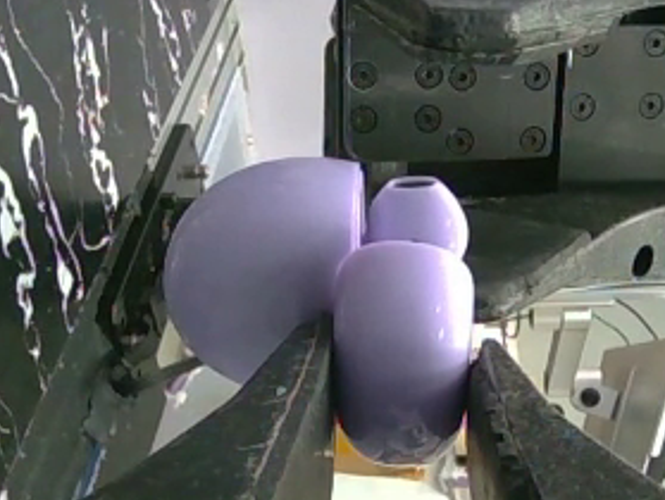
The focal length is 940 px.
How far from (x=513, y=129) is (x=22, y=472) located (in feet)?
0.942

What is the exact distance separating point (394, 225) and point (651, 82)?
0.106 meters

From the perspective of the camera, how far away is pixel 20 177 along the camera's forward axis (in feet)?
1.353

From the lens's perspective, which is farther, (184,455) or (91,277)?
(91,277)

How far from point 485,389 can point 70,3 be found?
40.7 cm

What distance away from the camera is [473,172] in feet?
0.746

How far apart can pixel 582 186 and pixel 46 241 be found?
0.289m

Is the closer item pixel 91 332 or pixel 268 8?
pixel 91 332

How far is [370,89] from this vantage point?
20.9 centimetres

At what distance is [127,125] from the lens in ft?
1.812

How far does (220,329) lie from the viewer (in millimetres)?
145

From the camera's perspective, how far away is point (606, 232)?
179 millimetres

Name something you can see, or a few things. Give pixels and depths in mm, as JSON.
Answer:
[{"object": "purple case", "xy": [265, 265], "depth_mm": 138}]

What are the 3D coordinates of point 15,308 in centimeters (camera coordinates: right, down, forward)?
(-13.2, 2.4, 40.5)

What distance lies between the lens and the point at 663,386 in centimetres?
89.2

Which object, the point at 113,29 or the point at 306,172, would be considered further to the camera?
the point at 113,29

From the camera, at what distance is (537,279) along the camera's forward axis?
155 mm

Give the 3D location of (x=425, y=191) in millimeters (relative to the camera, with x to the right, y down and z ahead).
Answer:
(15, -9, 146)
